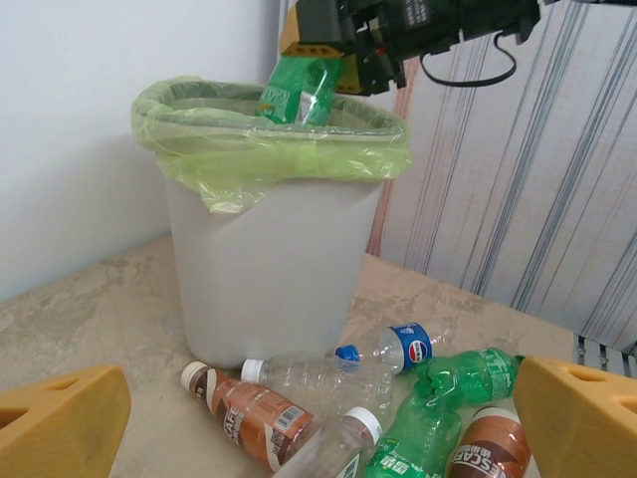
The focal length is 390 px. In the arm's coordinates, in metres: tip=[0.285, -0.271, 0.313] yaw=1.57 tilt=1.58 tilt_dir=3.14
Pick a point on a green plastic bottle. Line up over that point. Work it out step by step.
Green plastic bottle: at (299, 90)
Spot straight below the gripper: below the image
Gap right in the image: about -0.020 m
Gap up in the image: about 0.311 m
Image right, in the arm's axes = (cos(yaw), sin(yaw)) = (cos(1.57), sin(1.57)) = (0.001, 1.000)
Image up, in the arm's axes = (-sin(yaw), cos(yaw)) = (-1.000, 0.001)
Move = gap right * image right + gap up * image up = -0.020 * (0.001, 1.000) + 0.311 * (-1.000, 0.001) = (-0.311, -0.020) m
New position = tip + move = (0.285, -0.271) + (-0.311, -0.020) = (-0.026, -0.291) m
Length of the move = sqrt((-0.311)^2 + (-0.020)^2) = 0.312 m
Lined up before the move (within 0.02 m)? 0.312 >= 0.02, so no
